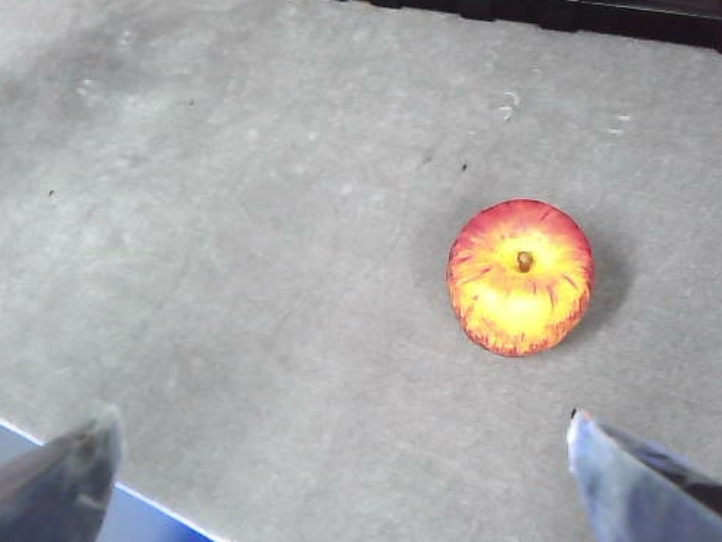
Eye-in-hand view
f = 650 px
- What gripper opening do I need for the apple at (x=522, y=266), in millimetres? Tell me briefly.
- The true width of the apple at (x=522, y=266) is 65 mm.
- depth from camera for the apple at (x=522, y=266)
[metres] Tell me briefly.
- The apple at (x=522, y=266) appears at a camera distance of 0.303 m.
